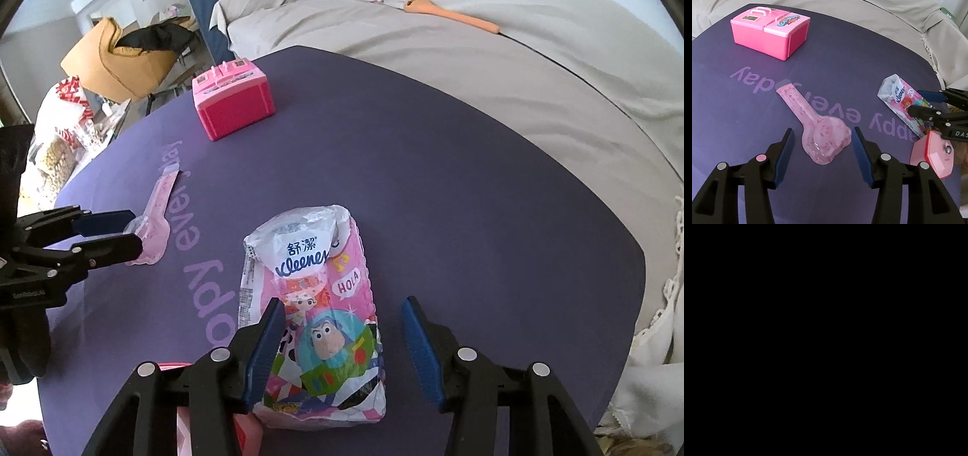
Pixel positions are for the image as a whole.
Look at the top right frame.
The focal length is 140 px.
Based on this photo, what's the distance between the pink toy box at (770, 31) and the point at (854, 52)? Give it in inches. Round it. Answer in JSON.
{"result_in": 6}
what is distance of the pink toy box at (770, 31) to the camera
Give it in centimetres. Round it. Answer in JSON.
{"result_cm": 14}
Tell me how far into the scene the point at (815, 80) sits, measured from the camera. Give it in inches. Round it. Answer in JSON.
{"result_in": 7}
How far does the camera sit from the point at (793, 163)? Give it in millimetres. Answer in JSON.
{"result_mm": 117}
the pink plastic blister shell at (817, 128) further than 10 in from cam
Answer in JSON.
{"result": false}
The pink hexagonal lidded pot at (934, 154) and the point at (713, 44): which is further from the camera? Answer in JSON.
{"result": "point at (713, 44)"}
